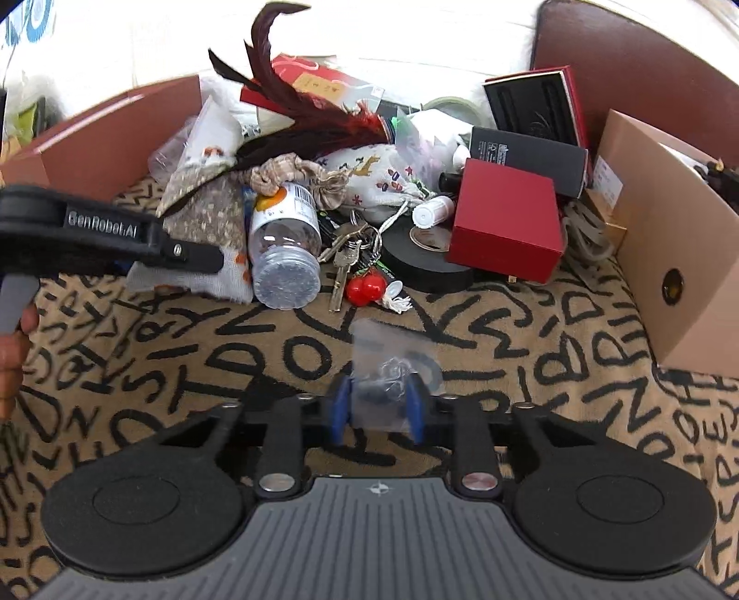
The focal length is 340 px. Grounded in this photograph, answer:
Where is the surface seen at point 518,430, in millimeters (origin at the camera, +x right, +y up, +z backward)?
(36, -33, -79)

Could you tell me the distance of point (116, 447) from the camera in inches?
4.95

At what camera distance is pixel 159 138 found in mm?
348

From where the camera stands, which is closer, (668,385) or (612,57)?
(668,385)

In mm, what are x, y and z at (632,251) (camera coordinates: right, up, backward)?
(213, 42, -231)

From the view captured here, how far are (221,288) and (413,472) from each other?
0.15m

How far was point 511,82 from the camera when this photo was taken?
0.28 meters

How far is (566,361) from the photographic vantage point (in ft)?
0.59

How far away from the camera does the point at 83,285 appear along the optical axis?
20.7 cm

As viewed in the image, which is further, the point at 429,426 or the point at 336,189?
the point at 336,189

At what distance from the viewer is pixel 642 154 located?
0.21m

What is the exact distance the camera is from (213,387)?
15.9 cm

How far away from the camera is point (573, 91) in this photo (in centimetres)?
25.6

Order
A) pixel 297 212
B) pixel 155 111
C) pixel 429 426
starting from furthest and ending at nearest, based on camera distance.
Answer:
pixel 155 111 → pixel 297 212 → pixel 429 426

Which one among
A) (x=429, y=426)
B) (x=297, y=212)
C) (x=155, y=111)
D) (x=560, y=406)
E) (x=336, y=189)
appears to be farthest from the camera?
(x=155, y=111)

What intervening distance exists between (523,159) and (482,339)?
0.15 m

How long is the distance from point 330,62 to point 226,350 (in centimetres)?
36.4

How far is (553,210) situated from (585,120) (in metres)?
0.22

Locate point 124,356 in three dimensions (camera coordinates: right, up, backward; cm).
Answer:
(-15.3, -3.3, -16.5)

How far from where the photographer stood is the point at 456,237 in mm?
196

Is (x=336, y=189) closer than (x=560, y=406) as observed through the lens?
No

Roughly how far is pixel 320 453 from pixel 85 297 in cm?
22.3

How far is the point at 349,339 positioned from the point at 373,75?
33.3 cm
